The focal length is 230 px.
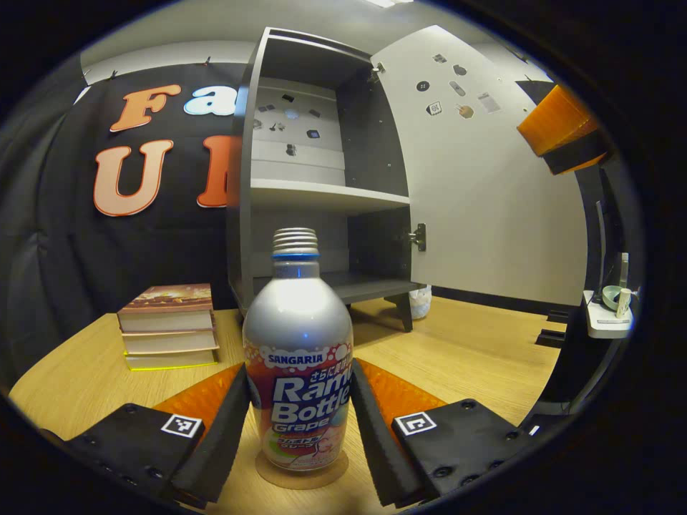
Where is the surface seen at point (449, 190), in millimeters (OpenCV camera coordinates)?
(208, -142, 392)

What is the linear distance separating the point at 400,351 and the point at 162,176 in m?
0.87

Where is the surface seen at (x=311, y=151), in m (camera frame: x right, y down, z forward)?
(-0.085, -0.370, 0.636)

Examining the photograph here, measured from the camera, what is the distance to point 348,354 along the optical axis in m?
0.11

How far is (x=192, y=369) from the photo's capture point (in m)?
0.29

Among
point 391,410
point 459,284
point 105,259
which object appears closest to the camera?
point 391,410

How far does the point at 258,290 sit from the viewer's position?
17.46 inches

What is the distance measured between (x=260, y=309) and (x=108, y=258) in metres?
0.80

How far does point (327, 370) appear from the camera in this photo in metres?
0.10

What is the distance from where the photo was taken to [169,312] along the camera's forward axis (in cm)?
28.1

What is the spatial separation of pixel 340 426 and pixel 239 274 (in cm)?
28.2

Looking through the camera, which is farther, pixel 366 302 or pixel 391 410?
pixel 366 302

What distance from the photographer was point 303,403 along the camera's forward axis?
0.302 feet

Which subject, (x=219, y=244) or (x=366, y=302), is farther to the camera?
(x=366, y=302)

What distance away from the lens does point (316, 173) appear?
649 mm

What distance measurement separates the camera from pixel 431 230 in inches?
17.33

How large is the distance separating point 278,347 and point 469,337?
0.52 metres

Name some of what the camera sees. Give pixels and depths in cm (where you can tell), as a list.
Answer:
- wooden table [77,379]
- upright bottle [298,357]: 9.1 cm
- tabletop [471,357]: 36.1 cm
- round coaster [301,478]
